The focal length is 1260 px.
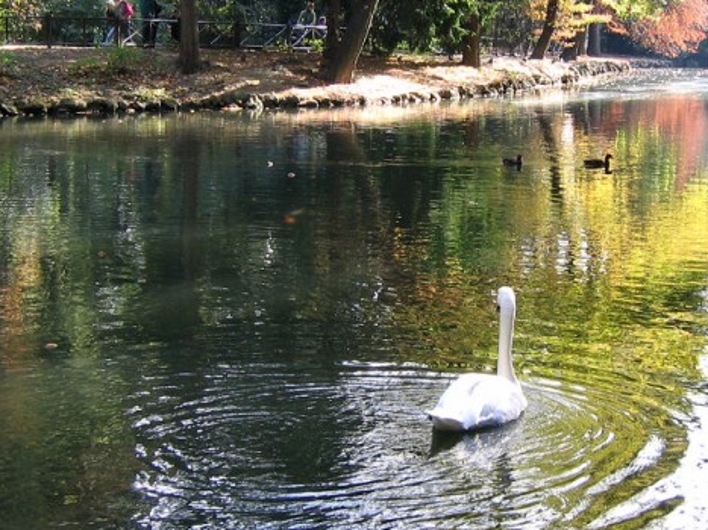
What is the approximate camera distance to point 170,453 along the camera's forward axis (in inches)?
272

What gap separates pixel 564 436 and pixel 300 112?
23.7 metres

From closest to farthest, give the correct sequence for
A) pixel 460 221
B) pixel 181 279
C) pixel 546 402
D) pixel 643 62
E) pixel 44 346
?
pixel 546 402 → pixel 44 346 → pixel 181 279 → pixel 460 221 → pixel 643 62

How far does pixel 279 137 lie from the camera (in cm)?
2426

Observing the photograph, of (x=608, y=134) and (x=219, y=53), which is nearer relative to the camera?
(x=608, y=134)

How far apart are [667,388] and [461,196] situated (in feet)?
29.8

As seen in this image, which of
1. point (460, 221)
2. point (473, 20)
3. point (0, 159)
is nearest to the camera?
point (460, 221)

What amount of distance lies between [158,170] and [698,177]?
844 cm

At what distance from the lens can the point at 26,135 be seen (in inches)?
948

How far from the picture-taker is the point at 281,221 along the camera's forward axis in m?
14.6

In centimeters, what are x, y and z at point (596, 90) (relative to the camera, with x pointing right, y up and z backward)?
(896, 647, -4572)

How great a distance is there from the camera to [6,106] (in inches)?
1087

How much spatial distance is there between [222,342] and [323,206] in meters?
6.75

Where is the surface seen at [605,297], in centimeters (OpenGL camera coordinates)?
(218, -28, -1078)

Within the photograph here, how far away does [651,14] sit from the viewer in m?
58.4

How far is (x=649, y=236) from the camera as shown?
1398cm

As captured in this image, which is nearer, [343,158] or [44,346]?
[44,346]

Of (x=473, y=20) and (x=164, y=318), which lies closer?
(x=164, y=318)

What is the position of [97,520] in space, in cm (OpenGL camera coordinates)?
(-119, -120, -604)

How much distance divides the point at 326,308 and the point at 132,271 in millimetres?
2425

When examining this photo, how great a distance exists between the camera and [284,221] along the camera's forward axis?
47.9ft

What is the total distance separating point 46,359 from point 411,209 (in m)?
7.49

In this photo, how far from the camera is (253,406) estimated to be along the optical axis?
764cm
